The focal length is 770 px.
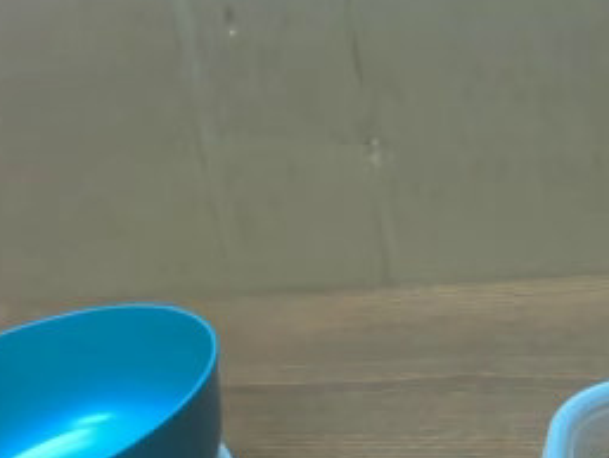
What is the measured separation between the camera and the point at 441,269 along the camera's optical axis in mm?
634

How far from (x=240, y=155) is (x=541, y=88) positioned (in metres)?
0.251

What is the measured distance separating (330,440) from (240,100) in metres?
0.303

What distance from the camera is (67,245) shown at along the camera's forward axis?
0.750m

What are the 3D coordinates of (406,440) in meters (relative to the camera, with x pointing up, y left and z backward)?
(-0.123, -0.060, -0.437)

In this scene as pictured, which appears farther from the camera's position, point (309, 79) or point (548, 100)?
point (309, 79)

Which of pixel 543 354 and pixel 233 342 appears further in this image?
pixel 233 342

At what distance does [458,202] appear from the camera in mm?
611

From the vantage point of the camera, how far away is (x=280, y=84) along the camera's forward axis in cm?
63.0

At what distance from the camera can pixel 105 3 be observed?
0.656 meters

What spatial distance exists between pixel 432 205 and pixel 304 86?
137 millimetres

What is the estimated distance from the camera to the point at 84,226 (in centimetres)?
73.6

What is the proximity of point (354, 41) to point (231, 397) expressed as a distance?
279 mm

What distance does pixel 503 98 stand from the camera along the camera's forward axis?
0.574 metres

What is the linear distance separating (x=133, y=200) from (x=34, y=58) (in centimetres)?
13.8

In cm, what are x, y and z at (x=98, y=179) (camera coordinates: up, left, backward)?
(4.1, 17.4, -71.3)

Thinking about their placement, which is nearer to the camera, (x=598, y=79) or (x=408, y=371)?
(x=408, y=371)

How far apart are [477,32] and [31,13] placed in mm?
362

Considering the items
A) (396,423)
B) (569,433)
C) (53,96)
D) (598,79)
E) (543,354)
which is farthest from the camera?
(53,96)

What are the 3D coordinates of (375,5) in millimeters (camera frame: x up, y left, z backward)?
(164, -55, -584)

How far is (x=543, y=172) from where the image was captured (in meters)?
0.580

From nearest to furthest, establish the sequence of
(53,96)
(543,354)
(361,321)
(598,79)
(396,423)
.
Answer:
(396,423) < (543,354) < (598,79) < (361,321) < (53,96)

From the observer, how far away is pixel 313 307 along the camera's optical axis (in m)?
0.645
